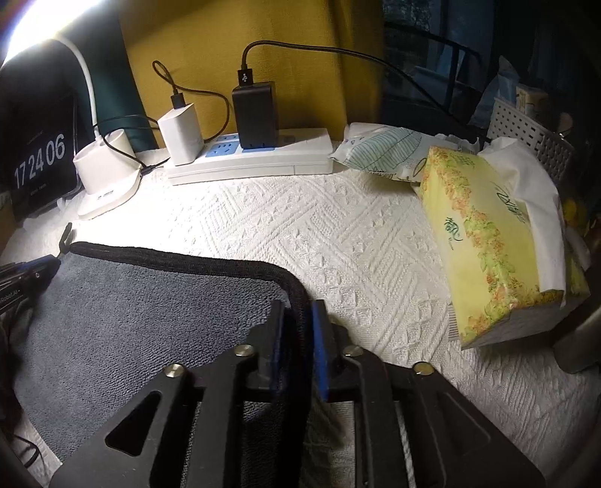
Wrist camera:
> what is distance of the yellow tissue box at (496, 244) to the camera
7.2 centimetres
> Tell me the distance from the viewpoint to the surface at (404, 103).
23.9 centimetres
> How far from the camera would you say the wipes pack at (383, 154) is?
17.3 centimetres
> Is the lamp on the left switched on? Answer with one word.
Yes
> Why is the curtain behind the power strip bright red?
The curtain behind the power strip is mustard yellow, not bright red.
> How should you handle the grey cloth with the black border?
Pinch it gently by its black edge and lift slowly so it doesn't bunch up or drag anything nearby.
